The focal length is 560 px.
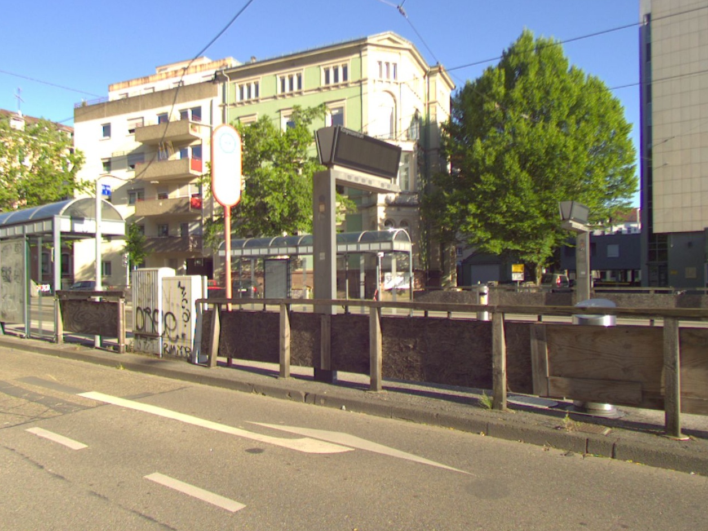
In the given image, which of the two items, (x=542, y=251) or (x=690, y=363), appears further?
(x=542, y=251)

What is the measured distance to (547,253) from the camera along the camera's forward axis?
3516 cm

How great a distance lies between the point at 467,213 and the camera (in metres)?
34.5

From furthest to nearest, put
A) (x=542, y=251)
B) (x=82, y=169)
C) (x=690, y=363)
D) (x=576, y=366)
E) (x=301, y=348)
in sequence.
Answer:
(x=82, y=169), (x=542, y=251), (x=301, y=348), (x=576, y=366), (x=690, y=363)

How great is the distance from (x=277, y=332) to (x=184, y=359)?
1982 millimetres

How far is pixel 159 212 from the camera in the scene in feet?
131

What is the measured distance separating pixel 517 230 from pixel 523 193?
3182 mm

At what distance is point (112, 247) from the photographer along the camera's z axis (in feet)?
143

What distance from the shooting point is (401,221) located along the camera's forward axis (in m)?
35.3

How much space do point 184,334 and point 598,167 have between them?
28.2 meters

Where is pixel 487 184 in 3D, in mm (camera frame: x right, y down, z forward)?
(6756, -4053, 30041)

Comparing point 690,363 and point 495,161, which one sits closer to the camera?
point 690,363

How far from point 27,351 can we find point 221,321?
5039 mm

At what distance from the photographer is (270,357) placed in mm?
7461

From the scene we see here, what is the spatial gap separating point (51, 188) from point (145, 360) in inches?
1639

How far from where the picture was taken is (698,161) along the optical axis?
35.1 metres

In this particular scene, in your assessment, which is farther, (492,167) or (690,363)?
(492,167)

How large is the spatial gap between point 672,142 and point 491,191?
12.8 metres

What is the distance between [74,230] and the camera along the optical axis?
11134 millimetres

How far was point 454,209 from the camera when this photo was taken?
30.8m

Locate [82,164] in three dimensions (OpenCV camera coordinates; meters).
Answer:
(-22.42, -8.14, 44.26)

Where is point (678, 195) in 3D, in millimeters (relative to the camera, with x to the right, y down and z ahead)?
(18819, -3964, 35592)

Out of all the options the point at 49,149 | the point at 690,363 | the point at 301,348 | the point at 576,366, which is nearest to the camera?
the point at 690,363
